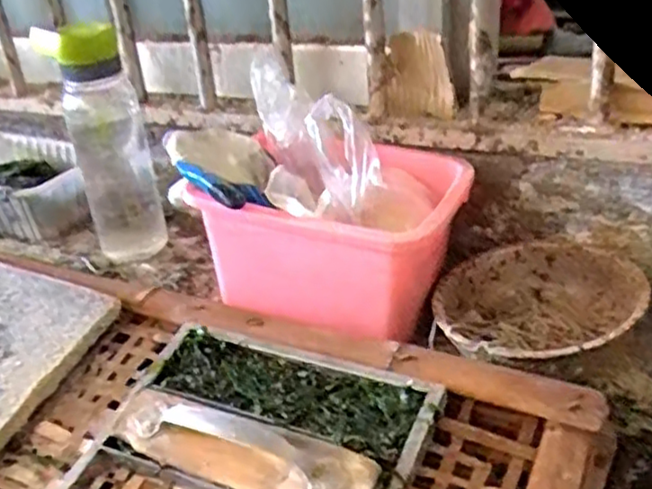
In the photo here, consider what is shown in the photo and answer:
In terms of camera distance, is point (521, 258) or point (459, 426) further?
point (521, 258)

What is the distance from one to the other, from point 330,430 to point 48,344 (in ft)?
0.963

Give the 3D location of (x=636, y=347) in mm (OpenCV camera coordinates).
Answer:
(350, 116, 788)

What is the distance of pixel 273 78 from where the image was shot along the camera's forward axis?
2.618ft

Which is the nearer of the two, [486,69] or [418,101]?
[486,69]

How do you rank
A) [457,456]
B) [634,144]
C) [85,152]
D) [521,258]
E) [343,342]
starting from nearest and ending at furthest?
[457,456] → [343,342] → [634,144] → [521,258] → [85,152]

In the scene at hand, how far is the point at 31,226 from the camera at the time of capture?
3.117 ft

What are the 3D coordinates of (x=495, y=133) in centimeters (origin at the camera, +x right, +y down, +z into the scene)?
(18.3, -11.9, 75.0)

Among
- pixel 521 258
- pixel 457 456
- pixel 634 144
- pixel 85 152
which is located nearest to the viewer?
pixel 457 456

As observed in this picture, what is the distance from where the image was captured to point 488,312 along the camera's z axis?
0.748 meters

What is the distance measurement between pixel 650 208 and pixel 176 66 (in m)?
0.622

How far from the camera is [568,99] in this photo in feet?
2.403

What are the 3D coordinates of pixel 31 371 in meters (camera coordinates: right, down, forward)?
(-0.266, 0.115, 0.632)

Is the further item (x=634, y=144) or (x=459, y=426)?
(x=634, y=144)

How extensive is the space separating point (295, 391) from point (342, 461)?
0.296ft

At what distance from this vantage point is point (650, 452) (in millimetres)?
750

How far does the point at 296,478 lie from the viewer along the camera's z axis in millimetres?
487

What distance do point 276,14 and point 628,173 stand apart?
418mm

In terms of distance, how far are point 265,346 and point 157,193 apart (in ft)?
1.227

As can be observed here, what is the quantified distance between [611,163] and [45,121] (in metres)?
0.782

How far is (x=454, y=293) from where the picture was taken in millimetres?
758

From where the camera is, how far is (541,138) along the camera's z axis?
72.6cm

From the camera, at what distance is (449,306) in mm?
757
